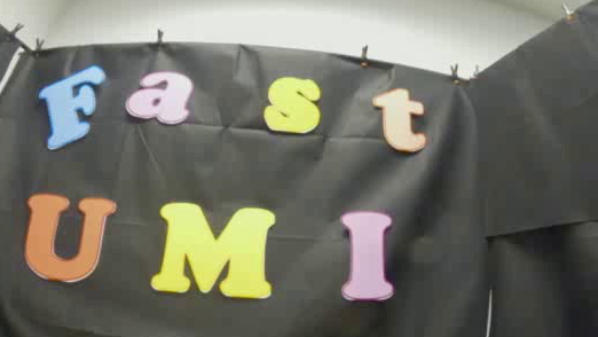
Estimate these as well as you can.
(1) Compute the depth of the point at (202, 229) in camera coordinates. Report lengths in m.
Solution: 1.101 metres
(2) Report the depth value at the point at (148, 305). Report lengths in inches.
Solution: 38.2 inches
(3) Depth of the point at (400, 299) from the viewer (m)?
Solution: 1.033 metres
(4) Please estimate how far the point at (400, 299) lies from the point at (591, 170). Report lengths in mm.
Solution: 740 millimetres
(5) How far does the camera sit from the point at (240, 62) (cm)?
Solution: 144.2 centimetres
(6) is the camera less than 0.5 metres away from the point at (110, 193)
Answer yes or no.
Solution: no
